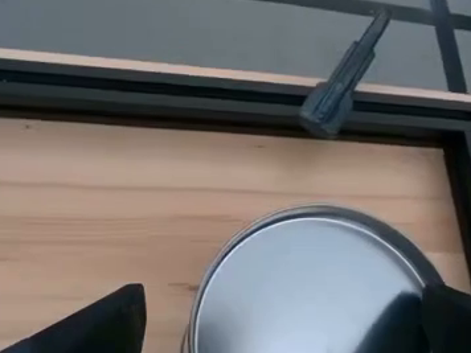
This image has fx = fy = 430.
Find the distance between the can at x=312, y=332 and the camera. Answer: About 0.110 m
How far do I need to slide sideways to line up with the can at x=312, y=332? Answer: 0.006 m right
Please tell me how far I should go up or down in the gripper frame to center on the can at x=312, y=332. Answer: 0.009 m down
